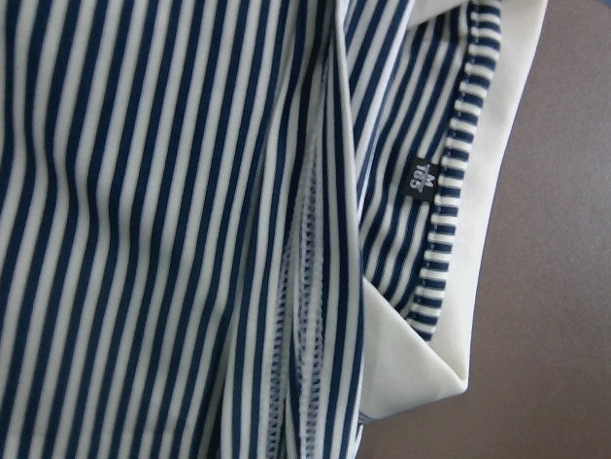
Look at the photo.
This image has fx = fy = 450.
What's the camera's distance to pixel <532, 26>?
Approx. 16.1 centimeters

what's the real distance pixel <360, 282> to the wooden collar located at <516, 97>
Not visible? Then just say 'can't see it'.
can't see it

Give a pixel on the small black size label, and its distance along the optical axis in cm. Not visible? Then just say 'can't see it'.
<424, 177>, 15.6 centimeters

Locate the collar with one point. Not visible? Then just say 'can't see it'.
<422, 371>

